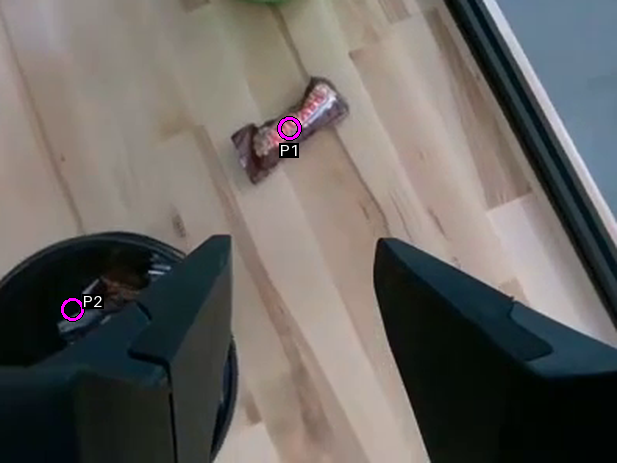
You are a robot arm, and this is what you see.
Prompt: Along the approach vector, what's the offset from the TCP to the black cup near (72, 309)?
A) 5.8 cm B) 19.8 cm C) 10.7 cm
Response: B

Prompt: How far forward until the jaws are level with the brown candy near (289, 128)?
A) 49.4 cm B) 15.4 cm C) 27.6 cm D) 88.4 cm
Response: C

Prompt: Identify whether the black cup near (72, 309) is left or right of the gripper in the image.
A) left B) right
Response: A

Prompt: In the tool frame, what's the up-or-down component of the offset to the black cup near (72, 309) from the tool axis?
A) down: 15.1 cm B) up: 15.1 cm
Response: A

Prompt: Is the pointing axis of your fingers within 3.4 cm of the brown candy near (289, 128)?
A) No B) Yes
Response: A

